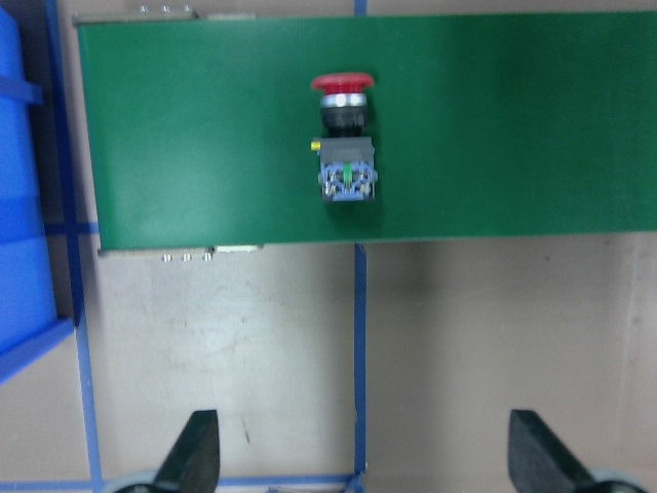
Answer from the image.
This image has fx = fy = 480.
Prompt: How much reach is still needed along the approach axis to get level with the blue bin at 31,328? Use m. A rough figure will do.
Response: 0.20 metres.

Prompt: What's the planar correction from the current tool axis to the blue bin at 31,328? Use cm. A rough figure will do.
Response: Left: 24 centimetres, down: 3 centimetres.

